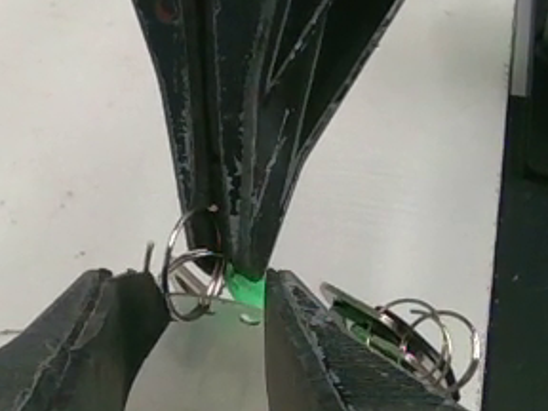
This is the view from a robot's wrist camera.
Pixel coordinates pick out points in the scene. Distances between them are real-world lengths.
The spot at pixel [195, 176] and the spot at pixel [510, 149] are 35.2 cm apart.
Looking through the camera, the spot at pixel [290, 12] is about 16.5 cm away.
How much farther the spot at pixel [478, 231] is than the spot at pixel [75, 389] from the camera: 35.2 cm.
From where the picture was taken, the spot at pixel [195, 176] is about 15.8 cm away.
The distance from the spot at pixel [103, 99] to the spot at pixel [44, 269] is 12.4 cm.
